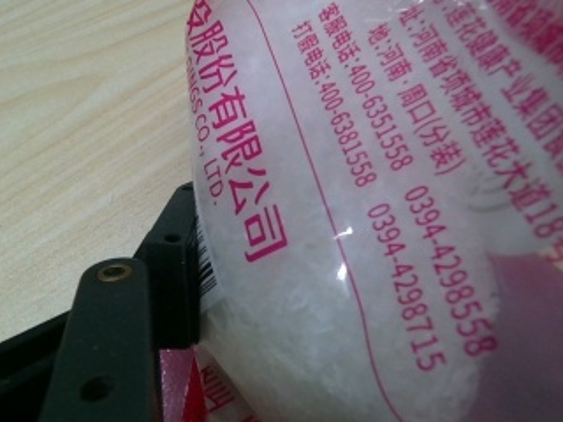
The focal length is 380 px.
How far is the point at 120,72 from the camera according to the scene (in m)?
0.14

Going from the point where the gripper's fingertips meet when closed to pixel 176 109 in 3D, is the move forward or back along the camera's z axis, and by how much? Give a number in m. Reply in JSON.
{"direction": "forward", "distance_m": 0.024}

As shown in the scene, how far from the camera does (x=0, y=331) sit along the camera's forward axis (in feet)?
0.32

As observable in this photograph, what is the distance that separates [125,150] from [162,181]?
0.02 metres

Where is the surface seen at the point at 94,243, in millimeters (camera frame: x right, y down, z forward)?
(-55, 10, 111)

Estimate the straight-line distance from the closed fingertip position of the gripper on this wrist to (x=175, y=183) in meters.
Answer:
0.04

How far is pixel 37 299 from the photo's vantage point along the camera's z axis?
0.10m

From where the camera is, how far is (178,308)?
7.5 cm

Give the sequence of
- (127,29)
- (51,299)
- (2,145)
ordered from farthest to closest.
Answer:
1. (127,29)
2. (2,145)
3. (51,299)

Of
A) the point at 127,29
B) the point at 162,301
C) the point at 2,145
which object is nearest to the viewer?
the point at 162,301

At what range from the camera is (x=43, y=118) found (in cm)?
13.3

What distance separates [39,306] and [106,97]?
0.252 feet

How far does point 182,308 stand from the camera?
0.246ft

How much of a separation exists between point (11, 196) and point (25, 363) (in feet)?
0.26

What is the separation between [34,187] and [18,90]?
46 millimetres

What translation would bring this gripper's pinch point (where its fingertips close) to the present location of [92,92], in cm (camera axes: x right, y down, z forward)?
(-7.7, -4.6, 2.7)

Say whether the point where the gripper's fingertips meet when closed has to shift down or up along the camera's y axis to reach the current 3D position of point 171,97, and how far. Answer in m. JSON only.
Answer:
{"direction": "up", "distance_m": 0.044}

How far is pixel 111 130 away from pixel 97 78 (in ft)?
0.09

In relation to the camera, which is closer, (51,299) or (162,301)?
(162,301)

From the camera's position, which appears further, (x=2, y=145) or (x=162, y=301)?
(x=2, y=145)

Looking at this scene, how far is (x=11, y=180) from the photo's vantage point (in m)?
0.12

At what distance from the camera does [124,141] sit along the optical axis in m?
0.13

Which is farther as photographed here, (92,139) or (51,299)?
(92,139)

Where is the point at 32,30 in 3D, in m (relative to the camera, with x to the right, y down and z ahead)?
(-0.103, -0.075, 0.155)

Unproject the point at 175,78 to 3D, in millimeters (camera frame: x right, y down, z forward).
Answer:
(-40, -50, 144)

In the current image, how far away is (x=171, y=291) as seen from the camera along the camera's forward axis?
0.08 metres

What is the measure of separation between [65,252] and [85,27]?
102 mm
